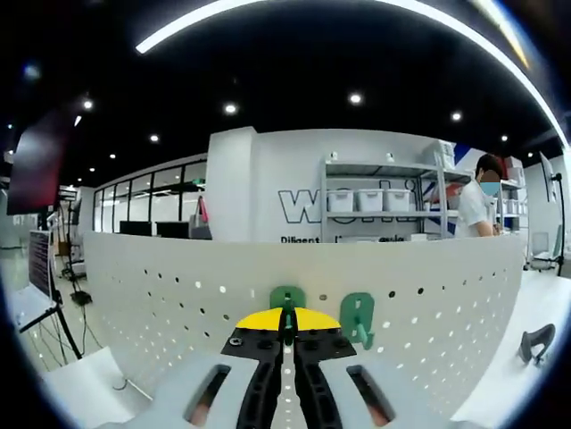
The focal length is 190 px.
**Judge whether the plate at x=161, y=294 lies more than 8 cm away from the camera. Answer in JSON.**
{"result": true}

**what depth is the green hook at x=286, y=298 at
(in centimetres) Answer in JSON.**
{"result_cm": 12.5}

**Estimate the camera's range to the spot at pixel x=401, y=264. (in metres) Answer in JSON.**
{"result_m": 0.114}

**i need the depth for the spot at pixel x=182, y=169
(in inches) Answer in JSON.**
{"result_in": 134.4}

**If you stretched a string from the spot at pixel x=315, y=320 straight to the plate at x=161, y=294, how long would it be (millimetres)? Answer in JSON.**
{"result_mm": 158}

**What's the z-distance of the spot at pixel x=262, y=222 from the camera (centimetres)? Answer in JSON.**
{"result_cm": 266.1}

